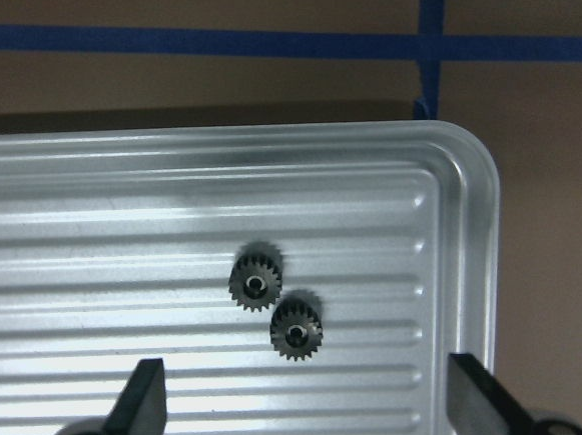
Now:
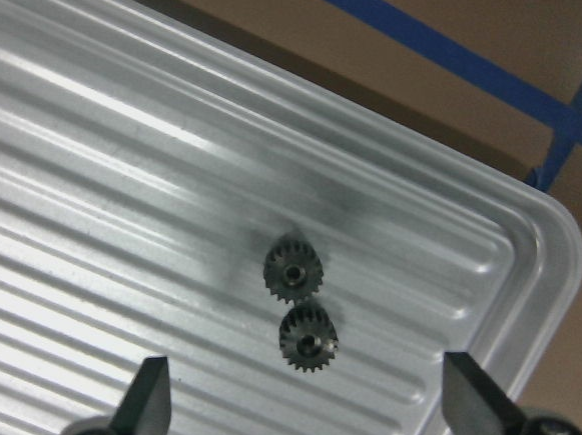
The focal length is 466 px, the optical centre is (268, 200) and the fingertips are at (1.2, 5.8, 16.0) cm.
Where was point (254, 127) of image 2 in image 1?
[169, 181]
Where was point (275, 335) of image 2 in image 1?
[269, 339]
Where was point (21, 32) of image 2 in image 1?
out of view
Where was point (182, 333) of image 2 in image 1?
[196, 372]
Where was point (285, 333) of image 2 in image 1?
[272, 335]
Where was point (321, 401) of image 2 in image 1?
[336, 376]
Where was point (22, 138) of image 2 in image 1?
out of view
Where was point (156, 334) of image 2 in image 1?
[175, 382]
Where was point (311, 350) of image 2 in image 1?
[300, 339]
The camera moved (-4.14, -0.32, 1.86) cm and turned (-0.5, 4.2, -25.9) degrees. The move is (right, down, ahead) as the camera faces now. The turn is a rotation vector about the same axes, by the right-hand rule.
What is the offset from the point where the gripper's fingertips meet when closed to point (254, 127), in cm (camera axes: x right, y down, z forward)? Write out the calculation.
Match in image 1: (169, 181)
Lens distortion: small
With the camera's turn undone = (169, 181) rotated by (0.5, -4.2, 25.9) degrees = (153, 127)
Shift in x = 153 − 254 = -101 px
Pixels from centre = 153 − 268 = -115 px
Depth = (focal length × move right − pixels from centre × move ahead) ÷ shift = (466 × (-4.14) − (-115) × 1.86) ÷ (-101) = (-1929.24 − (-213.9)) ÷ (-101) = -1715.34 ÷ (-101) = 17.0 cm
Right of the camera = (x − centre x) × depth ÷ focal length = (254 − 268) × 17.0 ÷ 466 = -0.5 cm
Down from the camera = (y − centre y) × depth ÷ focal length = (127 − 200) × 17.0 ÷ 466 = -2.7 cm
From the fingertips = (right, down, depth) − fingertips = (-0.5, -2.7, 17.0) − (1.2, 5.8, 16.0) = (-1.7, -8.5, 1.0) cm
Between the fingers? no
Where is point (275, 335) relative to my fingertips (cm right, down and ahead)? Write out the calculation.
Match in image 1: (269, 339)
Lens distortion: small
With the camera's turn undone = (269, 339) rotated by (0.5, -4.2, 25.9) degrees = (176, 315)
Shift in x = 176 − 275 = -99 px
Pixels from centre = 176 − 268 = -92 px
Depth = (focal length × move right − pixels from centre × move ahead) ÷ shift = (466 × (-4.14) − (-92) × 1.86) ÷ (-99) = (-1929.24 − (-171.12)) ÷ (-99) = -1758.12 ÷ (-99) = 17.8 cm
Right of the camera = (x − centre x) × depth ÷ focal length = (275 − 268) × 17.8 ÷ 466 = 0.3 cm
Down from the camera = (y − centre y) × depth ÷ focal length = (335 − 200) × 17.8 ÷ 466 = 5.2 cm
From the fingertips = (right, down, depth) − fingertips = (0.3, 5.2, 17.8) − (1.2, 5.8, 16.0) = (-0.9, -0.6, 1.8) cm
Between the fingers? no
